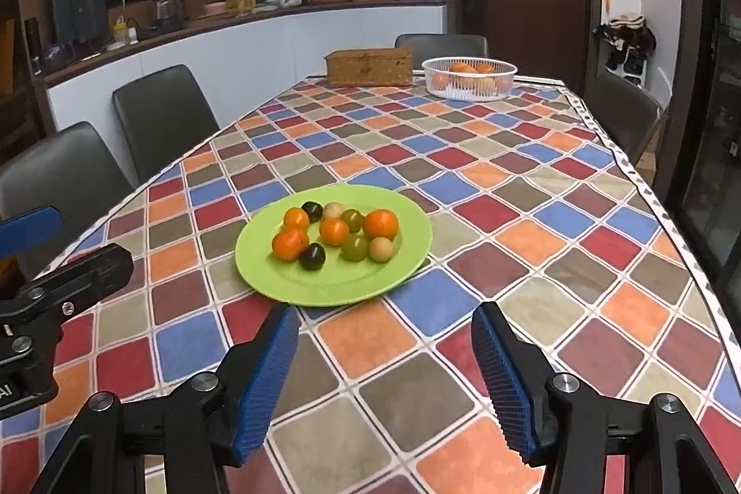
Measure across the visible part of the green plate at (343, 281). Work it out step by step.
Actual size ≈ 21.7 cm
Edges: (237, 264), (431, 227)
Apparent size = √((431 - 237)² + (264 - 227)²) = 197 px
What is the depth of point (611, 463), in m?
0.19
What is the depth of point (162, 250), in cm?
43.2
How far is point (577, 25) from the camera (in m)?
2.04
